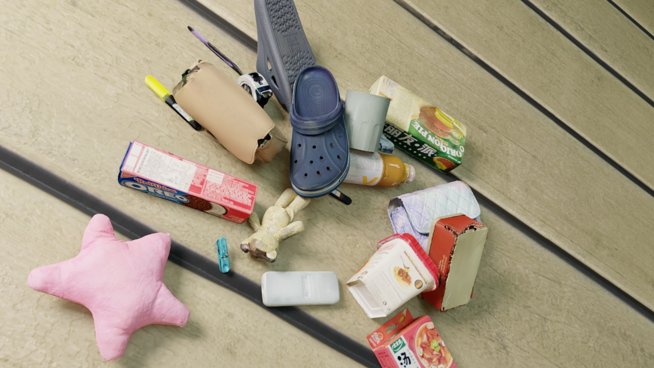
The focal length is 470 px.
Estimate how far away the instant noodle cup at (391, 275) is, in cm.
81.7
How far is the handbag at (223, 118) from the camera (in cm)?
78.0
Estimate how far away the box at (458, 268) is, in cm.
85.0
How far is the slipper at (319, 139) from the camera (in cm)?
81.8
